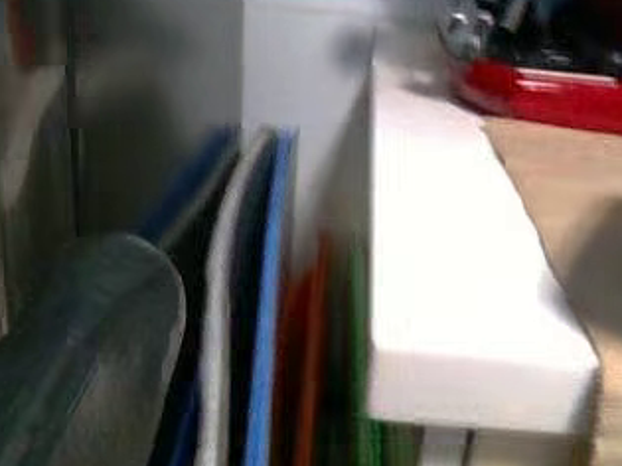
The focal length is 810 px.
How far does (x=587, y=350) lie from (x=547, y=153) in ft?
0.823

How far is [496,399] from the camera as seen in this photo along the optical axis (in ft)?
0.952

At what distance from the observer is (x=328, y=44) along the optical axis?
795mm

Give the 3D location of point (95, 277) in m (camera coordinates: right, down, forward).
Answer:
(-0.023, 0.005, 0.087)

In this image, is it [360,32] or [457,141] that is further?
[360,32]

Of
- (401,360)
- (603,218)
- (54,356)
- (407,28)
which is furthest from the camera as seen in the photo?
(407,28)

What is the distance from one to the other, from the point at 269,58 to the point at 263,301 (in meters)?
0.392

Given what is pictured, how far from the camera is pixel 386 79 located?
28.10 inches

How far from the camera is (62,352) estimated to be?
7.2 centimetres

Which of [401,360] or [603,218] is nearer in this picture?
[401,360]

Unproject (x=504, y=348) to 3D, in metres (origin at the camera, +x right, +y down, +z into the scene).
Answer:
(0.071, 0.043, 0.293)

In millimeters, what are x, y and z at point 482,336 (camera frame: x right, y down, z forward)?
(64, 39, 299)

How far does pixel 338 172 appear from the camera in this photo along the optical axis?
0.849 m

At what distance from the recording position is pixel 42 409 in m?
0.066

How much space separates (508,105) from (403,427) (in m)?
0.322

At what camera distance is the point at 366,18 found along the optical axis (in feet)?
2.571

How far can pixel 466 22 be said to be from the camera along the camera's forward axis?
605 mm

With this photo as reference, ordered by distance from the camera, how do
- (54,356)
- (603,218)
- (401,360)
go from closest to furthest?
(54,356), (401,360), (603,218)

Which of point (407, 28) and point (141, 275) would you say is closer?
point (141, 275)

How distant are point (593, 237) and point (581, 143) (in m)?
0.174

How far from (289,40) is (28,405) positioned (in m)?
0.757

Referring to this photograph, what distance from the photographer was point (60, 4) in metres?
0.305

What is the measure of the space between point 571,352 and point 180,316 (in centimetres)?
22.5
